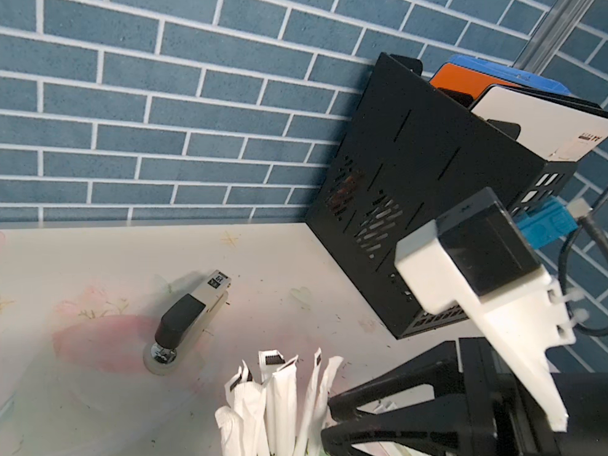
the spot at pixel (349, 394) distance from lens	25.8 centimeters
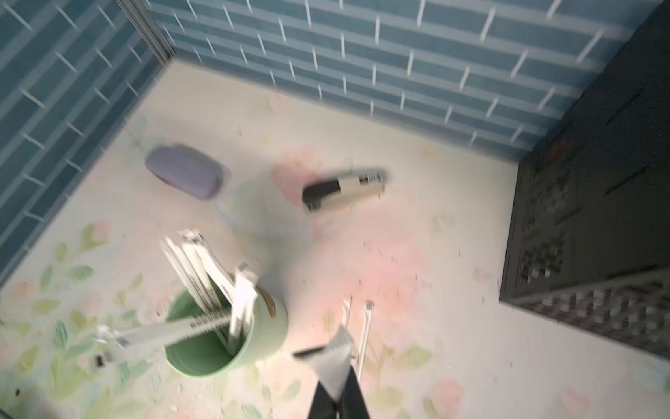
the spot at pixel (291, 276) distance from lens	46.3 centimeters
